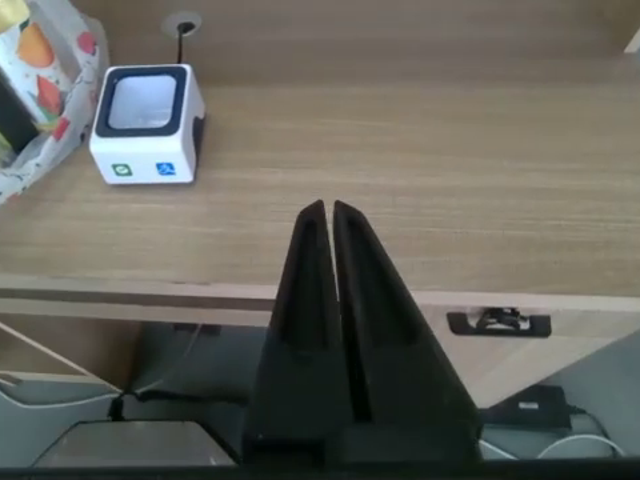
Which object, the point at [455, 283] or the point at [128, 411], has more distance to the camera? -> The point at [128, 411].
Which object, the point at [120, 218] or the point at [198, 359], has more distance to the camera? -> The point at [198, 359].
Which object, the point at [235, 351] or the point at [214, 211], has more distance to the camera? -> The point at [235, 351].
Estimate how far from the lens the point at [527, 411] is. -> About 105.3 cm.
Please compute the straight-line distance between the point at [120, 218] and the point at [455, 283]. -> About 31.7 cm.
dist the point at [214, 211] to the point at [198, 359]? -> About 71.6 cm.
